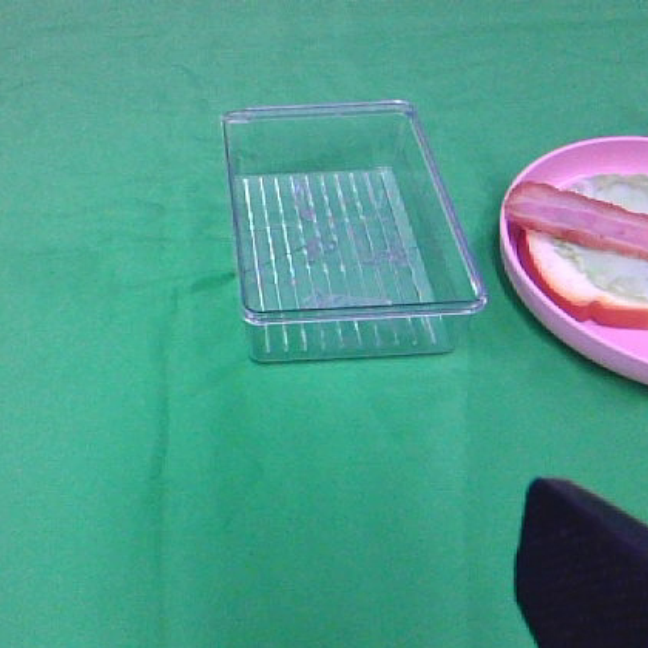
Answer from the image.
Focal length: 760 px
- How far to go forward till I'm level with the bread slice?
[A] 34.0 cm
[B] 20.8 cm
- [A] 34.0 cm
- What's the horizontal offset of the bacon strip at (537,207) from the tool tip in this view?
[A] right: 20.8 cm
[B] left: 20.8 cm
- [A] right: 20.8 cm
- Along the approach direction, how far is the bacon strip past the fingertips?
[A] 37.7 cm
[B] 25.3 cm
[C] 17.0 cm
- [A] 37.7 cm
- Please report the left/right offset of the bread slice from the gripper.
[A] right: 20.6 cm
[B] left: 20.6 cm
- [A] right: 20.6 cm
